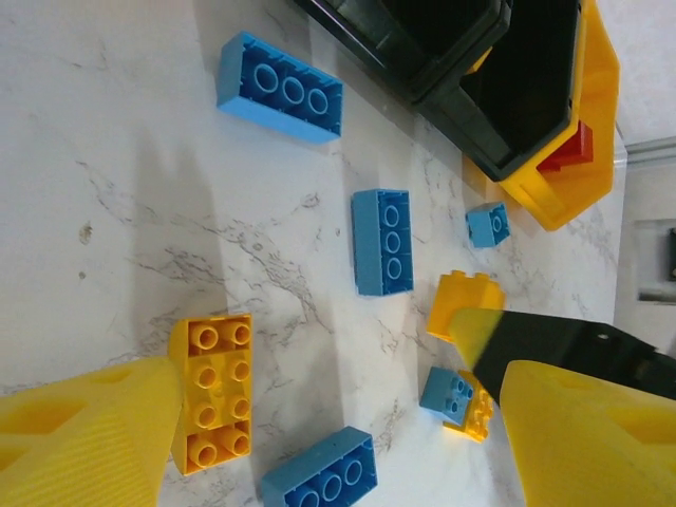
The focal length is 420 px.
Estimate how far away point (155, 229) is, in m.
0.178
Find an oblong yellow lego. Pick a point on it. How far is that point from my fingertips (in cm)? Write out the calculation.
Where the fingertips would meet: at (340, 380), depth ~ 9.5 cm
Oblong yellow lego: at (211, 394), depth ~ 17.4 cm
Ahead = object depth - fingertip depth = 17.4 - 9.5 = 7.9 cm
Right of the fingertips ~ -5.4 cm
Down from the fingertips ~ 3.1 cm
Distance = sqrt(ahead**2 + right**2 + down**2) = sqrt(7.9**2 + (-5.4)**2 + 3.1**2) = 10.1 cm
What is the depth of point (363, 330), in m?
0.266
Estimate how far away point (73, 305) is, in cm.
15.7
